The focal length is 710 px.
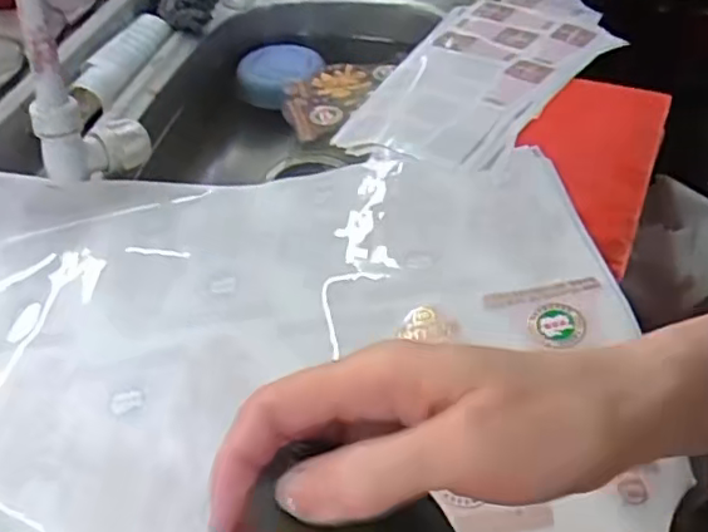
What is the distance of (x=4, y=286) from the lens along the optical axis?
516 millimetres

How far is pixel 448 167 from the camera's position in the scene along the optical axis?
1.883 ft

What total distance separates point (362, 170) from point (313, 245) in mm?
97

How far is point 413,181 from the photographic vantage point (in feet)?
1.847

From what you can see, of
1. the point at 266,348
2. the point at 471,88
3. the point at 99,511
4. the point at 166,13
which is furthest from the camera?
the point at 166,13

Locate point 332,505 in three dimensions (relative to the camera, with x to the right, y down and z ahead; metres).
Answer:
(-0.007, 0.074, 0.220)

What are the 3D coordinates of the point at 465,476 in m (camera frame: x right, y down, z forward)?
(0.033, 0.062, 0.208)

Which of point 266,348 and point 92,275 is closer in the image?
point 266,348

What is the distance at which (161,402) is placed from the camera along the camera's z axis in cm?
43.3

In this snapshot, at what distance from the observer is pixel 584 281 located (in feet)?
1.532

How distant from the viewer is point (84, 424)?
43.0cm

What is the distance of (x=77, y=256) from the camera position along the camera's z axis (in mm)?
531

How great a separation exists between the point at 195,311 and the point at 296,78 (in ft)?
1.392

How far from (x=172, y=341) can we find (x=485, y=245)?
0.734ft

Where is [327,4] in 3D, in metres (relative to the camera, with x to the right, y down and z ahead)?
(-0.032, -0.313, 0.849)

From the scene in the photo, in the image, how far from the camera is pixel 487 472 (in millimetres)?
207

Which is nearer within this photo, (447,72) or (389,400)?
(389,400)

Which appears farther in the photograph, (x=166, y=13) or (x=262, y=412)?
(x=166, y=13)

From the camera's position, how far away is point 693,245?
1015mm

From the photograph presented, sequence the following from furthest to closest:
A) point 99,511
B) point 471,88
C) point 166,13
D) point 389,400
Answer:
point 166,13 > point 471,88 > point 99,511 > point 389,400

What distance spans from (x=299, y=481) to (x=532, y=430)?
74 mm

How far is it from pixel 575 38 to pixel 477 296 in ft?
1.278

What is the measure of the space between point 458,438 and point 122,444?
276 mm
